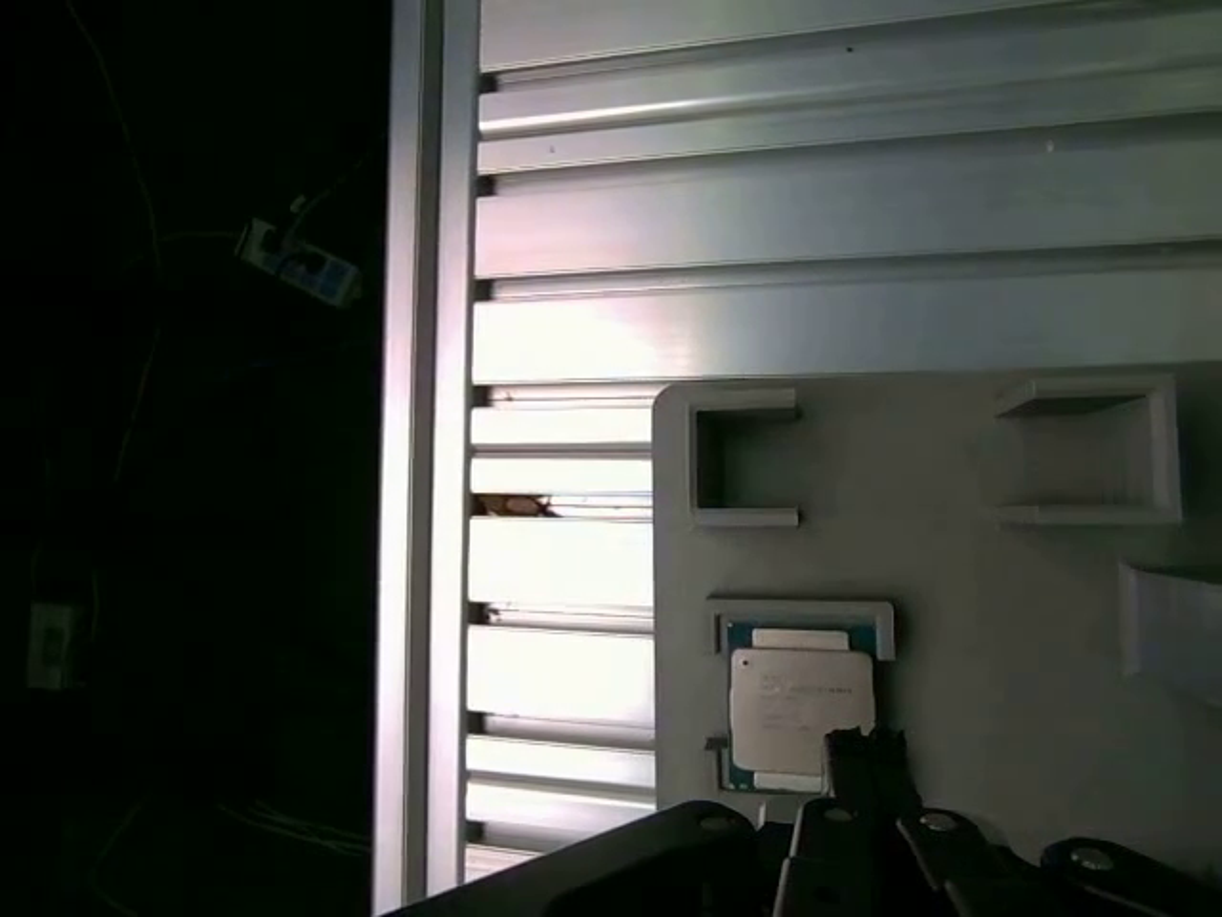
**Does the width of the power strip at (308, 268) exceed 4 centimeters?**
Yes.

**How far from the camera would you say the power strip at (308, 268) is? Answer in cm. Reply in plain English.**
The distance from the camera to the power strip at (308, 268) is 137.3 centimeters.

